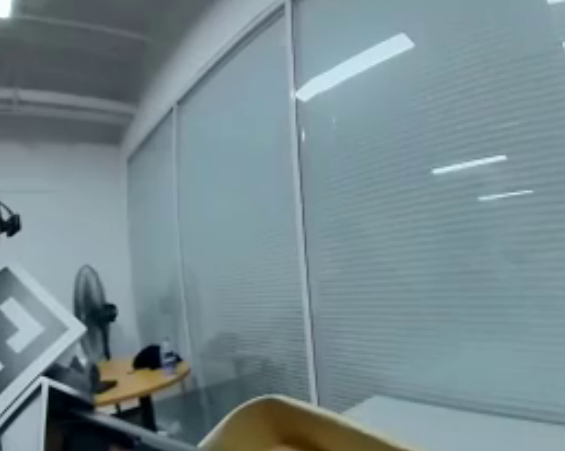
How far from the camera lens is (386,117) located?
991 millimetres

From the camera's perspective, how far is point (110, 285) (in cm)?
264.0

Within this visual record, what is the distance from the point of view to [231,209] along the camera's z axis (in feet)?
5.145

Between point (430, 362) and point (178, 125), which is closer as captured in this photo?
point (430, 362)

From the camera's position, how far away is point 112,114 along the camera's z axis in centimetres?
283.6

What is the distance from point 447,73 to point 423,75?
2.89 inches

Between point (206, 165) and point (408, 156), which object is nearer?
point (408, 156)

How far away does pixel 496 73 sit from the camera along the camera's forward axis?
75.3cm

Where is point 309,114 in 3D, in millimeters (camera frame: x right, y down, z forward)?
(93, -407, 1242)

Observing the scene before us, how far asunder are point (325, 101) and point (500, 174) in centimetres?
66.4

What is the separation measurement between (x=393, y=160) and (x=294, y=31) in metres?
0.769

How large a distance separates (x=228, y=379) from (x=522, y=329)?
136.3 centimetres

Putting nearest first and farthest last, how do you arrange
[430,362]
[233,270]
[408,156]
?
[430,362] → [408,156] → [233,270]

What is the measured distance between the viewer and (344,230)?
3.521 feet

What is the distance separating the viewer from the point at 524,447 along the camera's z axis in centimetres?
45.8

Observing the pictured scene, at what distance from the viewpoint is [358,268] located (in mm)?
1017

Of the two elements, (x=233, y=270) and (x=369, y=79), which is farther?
(x=233, y=270)

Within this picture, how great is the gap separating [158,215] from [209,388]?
1.185 metres

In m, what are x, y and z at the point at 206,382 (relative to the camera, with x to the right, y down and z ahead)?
(-0.450, 0.856, 1.715)

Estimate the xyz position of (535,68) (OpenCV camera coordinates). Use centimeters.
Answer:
(58.5, -42.5, 67.8)

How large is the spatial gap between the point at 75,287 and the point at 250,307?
1.849m

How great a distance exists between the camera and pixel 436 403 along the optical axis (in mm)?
759

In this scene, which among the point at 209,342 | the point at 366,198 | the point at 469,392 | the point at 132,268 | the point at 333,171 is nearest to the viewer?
the point at 469,392
